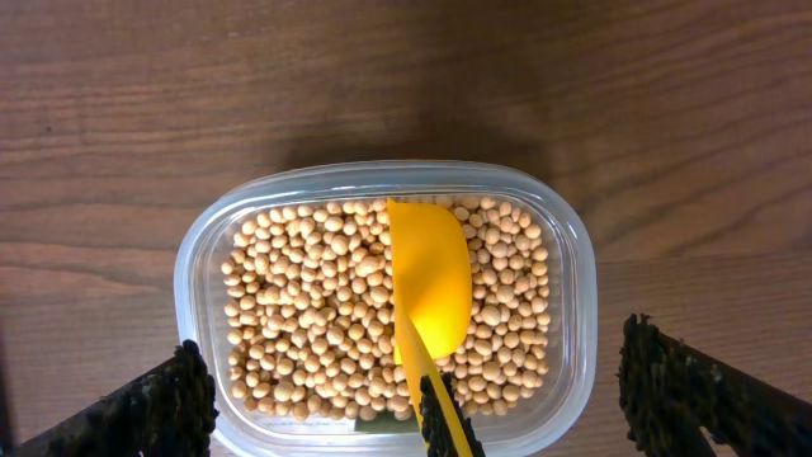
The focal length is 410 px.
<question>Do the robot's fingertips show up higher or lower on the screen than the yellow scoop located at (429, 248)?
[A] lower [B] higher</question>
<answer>[A]</answer>
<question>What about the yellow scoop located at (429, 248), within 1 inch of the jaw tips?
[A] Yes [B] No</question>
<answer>[B]</answer>
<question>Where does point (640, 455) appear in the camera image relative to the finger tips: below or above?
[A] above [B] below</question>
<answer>[B]</answer>
